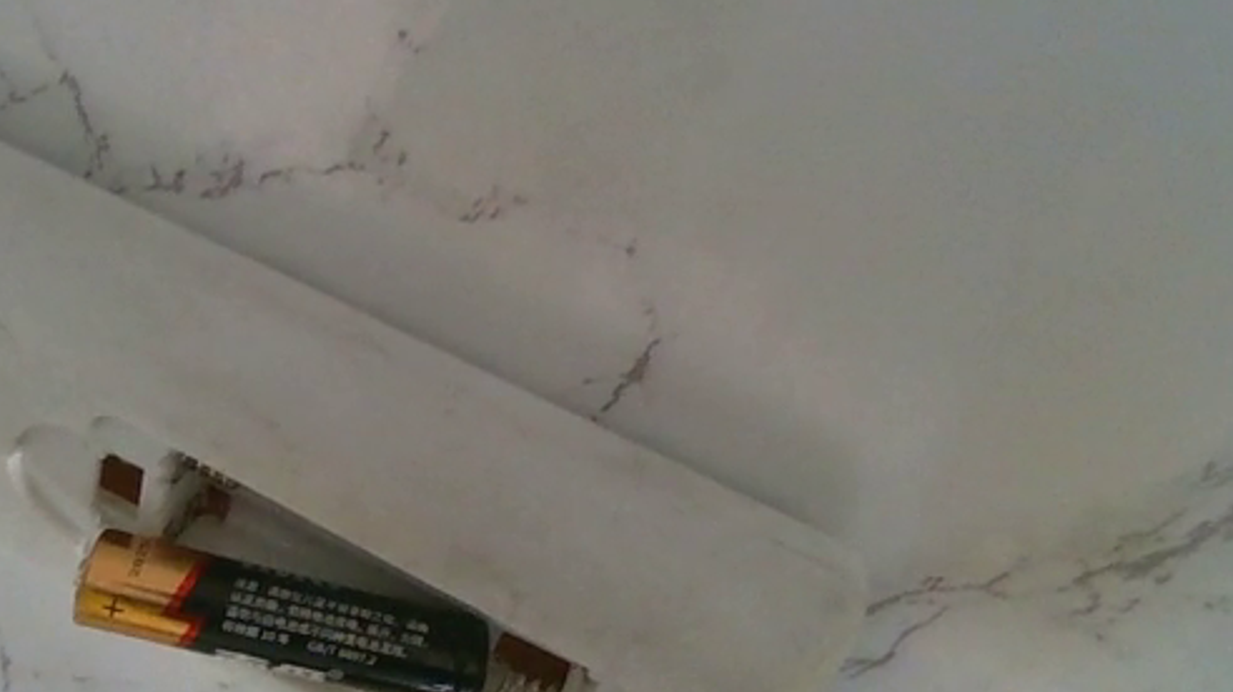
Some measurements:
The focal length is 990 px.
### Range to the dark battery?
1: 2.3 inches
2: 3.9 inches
2: 3.9 inches

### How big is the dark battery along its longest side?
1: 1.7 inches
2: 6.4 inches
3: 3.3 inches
1: 1.7 inches

